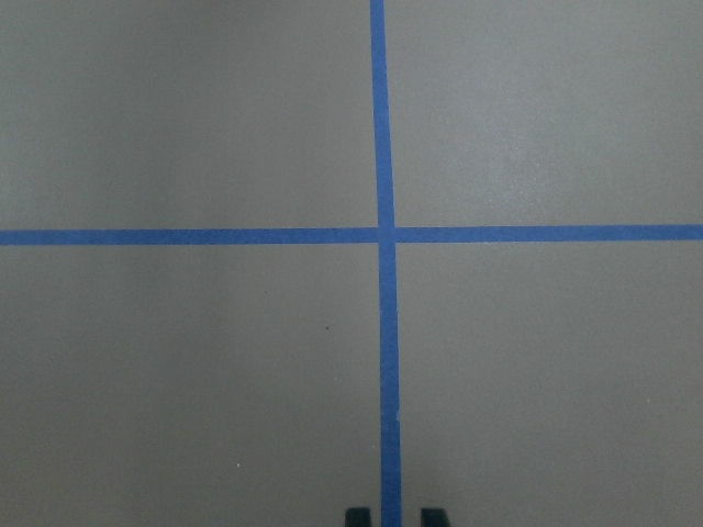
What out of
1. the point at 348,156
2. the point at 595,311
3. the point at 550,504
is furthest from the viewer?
the point at 348,156

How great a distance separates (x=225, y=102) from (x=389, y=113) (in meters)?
0.111

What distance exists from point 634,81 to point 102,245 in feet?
1.172

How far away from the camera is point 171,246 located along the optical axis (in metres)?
0.304

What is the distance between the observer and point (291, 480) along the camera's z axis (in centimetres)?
25.4

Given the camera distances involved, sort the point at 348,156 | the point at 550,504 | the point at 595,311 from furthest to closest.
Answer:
the point at 348,156
the point at 595,311
the point at 550,504

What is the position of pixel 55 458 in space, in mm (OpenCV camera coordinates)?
(-154, 102, 262)

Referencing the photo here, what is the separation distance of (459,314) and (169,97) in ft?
0.790

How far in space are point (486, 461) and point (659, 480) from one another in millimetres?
85

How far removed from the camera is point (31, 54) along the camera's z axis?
1.194 ft

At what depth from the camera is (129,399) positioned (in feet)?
0.891

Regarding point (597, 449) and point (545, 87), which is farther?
point (545, 87)

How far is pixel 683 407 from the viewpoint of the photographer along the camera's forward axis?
260 millimetres

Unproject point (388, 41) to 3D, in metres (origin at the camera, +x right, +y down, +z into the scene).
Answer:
(0.026, -0.156, 0.357)

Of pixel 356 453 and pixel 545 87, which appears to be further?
pixel 545 87

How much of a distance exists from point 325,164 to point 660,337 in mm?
216

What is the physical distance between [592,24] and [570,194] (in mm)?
140

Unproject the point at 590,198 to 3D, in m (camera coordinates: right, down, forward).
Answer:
(0.144, -0.038, 0.306)

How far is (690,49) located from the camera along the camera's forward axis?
13.58 inches

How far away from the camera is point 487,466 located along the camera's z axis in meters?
0.253

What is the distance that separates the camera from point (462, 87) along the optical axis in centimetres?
34.0

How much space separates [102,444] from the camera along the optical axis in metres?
0.264
